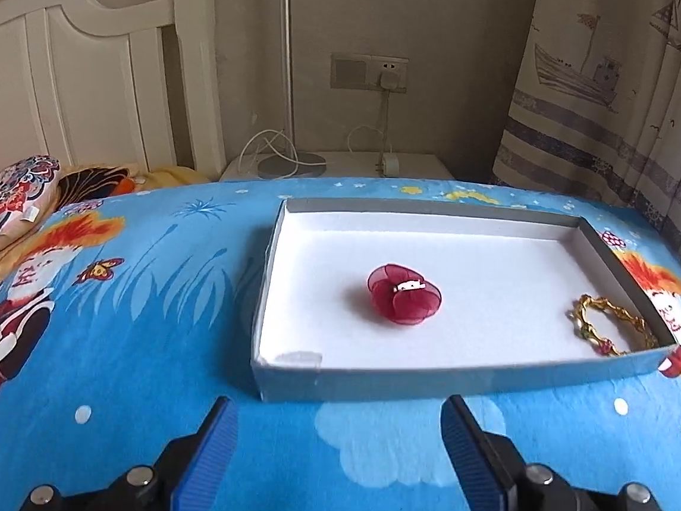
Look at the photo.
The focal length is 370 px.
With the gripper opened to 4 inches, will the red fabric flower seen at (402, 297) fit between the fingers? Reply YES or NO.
YES
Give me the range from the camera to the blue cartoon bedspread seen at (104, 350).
8.3 inches
